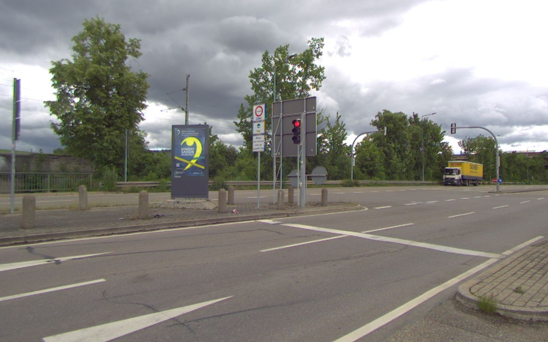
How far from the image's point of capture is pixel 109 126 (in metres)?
23.6

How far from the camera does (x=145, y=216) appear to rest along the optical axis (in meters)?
10.2

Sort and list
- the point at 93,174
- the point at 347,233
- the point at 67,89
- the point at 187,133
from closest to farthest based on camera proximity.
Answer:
the point at 347,233 → the point at 187,133 → the point at 67,89 → the point at 93,174

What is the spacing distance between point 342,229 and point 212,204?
5224 mm

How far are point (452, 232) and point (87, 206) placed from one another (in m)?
10.6

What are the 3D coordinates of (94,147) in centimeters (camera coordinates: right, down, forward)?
(-1108, -139, 2357)

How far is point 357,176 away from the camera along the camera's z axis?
49.2m

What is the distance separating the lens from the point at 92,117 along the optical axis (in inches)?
908

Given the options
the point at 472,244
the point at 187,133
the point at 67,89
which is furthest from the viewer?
the point at 67,89

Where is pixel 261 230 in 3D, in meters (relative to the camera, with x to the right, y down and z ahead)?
(-0.31, 1.39, 9.46)

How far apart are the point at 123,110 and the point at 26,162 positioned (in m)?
8.11

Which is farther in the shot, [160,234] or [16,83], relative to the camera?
[16,83]

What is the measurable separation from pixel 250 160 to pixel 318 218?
22499mm

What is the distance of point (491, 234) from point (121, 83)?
2198 cm

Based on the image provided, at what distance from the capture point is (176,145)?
14.2 metres

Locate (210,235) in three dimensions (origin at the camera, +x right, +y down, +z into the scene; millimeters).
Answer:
(-1410, 1375, 8553)

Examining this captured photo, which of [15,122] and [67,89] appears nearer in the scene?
[15,122]

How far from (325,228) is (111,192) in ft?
46.1

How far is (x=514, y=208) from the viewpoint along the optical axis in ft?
55.6

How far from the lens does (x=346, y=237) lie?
8.62 meters

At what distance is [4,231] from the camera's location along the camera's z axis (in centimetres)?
749

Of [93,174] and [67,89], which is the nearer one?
[67,89]

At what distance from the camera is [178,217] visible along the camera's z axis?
10.1 meters
